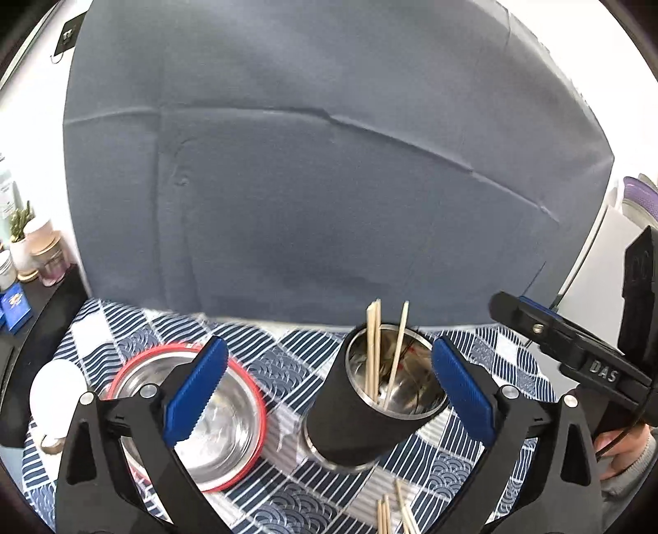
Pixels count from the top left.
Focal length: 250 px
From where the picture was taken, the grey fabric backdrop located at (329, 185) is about twenty-eight centimetres away.
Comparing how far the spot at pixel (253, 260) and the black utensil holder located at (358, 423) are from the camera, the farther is the spot at pixel (253, 260).
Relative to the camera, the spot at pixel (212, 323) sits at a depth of thirty-seven centimetres.
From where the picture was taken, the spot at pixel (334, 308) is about forty-one centimetres away.
